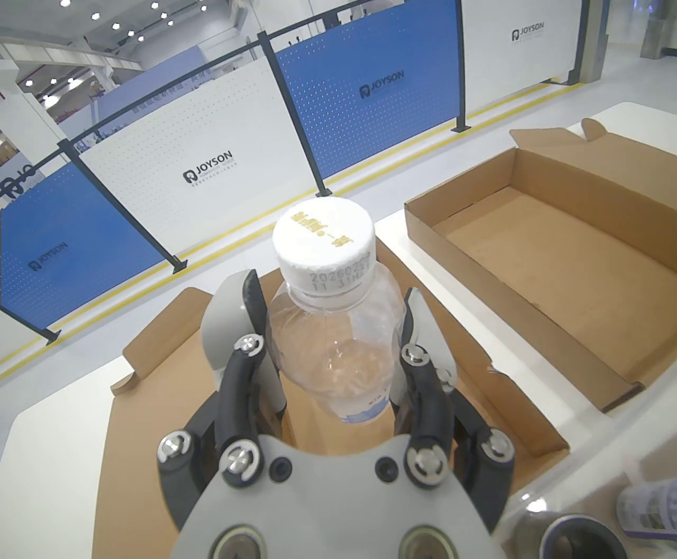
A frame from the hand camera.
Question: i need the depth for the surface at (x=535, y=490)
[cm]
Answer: 19.0 centimetres.

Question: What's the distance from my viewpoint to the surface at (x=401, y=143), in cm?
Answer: 233.1 centimetres.

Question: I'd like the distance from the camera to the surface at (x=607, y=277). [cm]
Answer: 27.7 centimetres.

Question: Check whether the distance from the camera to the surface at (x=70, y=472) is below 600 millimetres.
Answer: Yes.

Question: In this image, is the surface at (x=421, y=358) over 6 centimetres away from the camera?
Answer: Yes.

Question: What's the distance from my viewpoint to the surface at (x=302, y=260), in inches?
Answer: 3.2 inches.

